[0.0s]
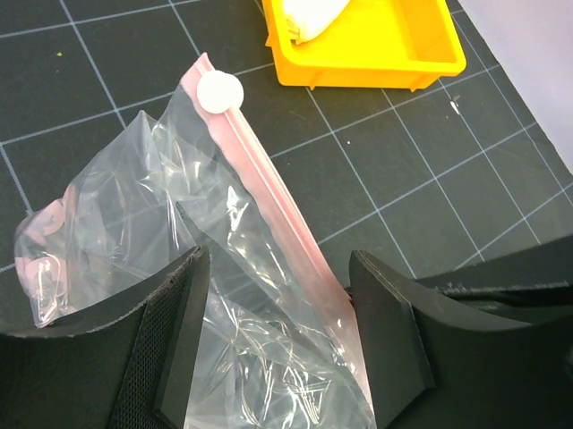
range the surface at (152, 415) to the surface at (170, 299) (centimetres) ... 3
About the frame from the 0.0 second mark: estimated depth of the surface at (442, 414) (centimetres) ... 7
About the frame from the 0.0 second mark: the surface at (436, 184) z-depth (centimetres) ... 45
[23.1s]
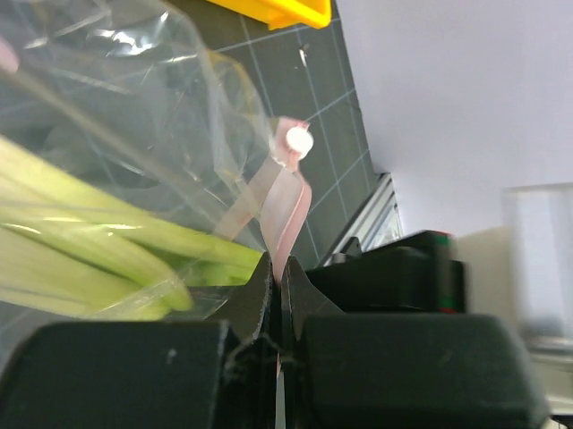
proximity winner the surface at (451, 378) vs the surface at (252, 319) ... surface at (451, 378)
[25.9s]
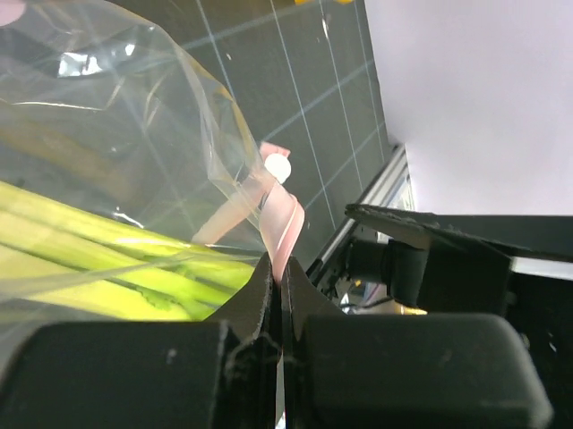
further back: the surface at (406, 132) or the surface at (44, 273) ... surface at (406, 132)
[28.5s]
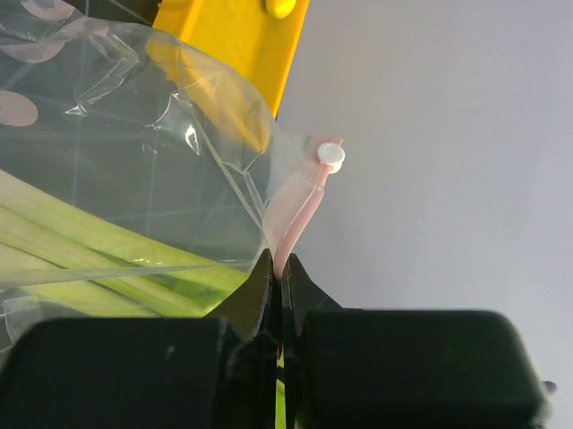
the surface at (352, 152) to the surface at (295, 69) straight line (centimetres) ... 23
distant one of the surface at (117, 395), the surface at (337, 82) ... surface at (337, 82)
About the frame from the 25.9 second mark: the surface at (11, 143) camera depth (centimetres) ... 21
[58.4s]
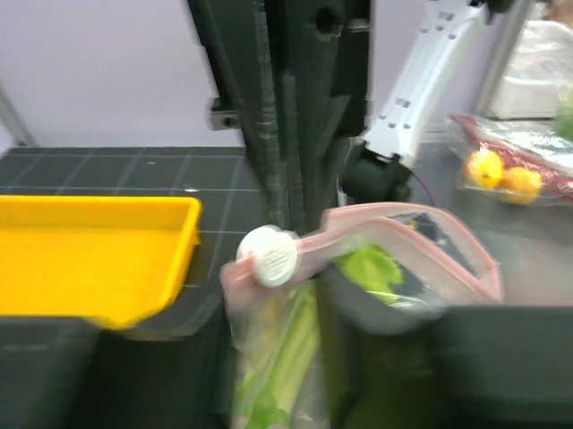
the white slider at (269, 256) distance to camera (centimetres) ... 10
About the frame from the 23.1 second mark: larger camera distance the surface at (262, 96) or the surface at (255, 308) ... surface at (262, 96)
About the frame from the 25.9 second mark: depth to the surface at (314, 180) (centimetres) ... 46
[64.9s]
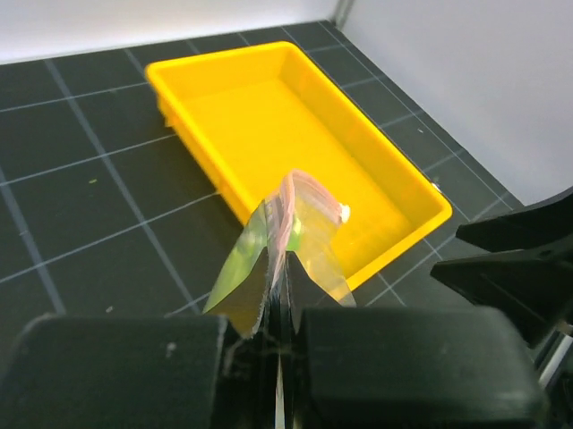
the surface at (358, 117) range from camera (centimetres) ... 50
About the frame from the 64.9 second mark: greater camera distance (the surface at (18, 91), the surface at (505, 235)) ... surface at (18, 91)
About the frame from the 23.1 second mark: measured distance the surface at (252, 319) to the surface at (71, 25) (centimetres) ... 25
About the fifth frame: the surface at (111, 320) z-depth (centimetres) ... 45
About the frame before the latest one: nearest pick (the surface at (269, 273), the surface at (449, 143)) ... surface at (269, 273)
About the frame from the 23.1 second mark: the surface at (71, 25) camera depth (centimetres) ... 23
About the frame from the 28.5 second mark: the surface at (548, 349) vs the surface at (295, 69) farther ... surface at (295, 69)
